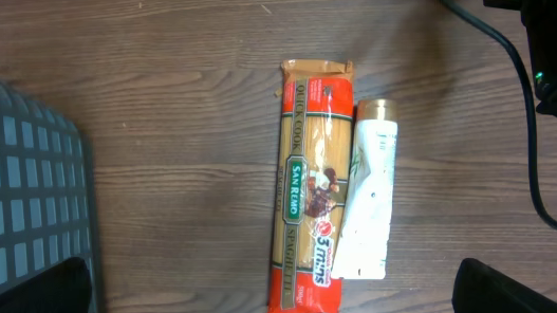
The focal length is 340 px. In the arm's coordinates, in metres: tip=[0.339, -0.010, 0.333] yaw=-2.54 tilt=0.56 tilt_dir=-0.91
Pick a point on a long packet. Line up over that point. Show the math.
Long packet: at (318, 102)
Going straight down, the gripper lands at: (273, 211)
Offset right in the image ~ 0.052 m
Offset up in the image ~ 0.130 m
Image right, in the arm's axes = (cos(yaw), sin(yaw)) = (cos(-2.54), sin(-2.54)) = (-0.824, -0.566)
Image up, in the arm's axes = (-sin(yaw), cos(yaw)) = (0.566, -0.824)
Move = offset right * image right + offset up * image up = 0.052 * (-0.824, -0.566) + 0.130 * (0.566, -0.824) = (0.031, -0.137) m
New position = tip + move = (0.339, -0.010) + (0.031, -0.137) = (0.370, -0.147) m
Distance to move = sqrt(0.031**2 + (-0.137)**2) = 0.140 m
Already lined up (within 0.02 m)? 0.140 >= 0.02, so no
